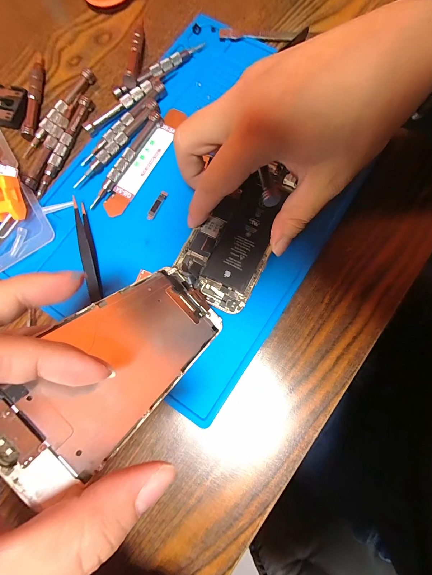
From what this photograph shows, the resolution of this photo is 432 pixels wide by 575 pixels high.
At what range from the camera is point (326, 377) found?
0.184 metres

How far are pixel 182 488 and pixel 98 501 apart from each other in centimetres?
11.8

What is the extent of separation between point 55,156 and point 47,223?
6.3cm

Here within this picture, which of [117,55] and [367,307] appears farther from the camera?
[117,55]

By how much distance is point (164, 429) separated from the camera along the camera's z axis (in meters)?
0.185

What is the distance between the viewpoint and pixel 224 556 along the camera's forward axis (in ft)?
0.541

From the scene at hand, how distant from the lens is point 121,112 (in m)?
0.233

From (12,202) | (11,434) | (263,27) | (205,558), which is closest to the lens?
(11,434)

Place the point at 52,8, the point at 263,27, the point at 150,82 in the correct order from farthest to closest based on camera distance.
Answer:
the point at 52,8
the point at 263,27
the point at 150,82

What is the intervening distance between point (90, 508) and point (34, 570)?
1.8 centimetres

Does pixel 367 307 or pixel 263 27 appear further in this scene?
pixel 263 27

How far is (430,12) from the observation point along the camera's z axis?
0.392ft

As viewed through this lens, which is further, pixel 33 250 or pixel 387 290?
pixel 33 250

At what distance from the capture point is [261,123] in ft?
0.435

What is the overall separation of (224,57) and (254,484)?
37.5cm

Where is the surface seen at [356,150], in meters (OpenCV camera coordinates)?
(0.080, -0.077, 0.139)

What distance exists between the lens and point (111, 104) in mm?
247

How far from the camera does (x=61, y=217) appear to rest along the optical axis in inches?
8.73

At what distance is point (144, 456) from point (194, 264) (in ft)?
0.482

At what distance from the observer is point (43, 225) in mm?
219

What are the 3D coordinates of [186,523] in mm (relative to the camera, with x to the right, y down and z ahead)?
(-20, 164, 170)

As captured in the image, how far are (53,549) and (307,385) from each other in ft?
0.527

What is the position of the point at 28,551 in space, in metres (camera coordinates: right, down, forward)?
(-0.055, 0.078, 0.074)
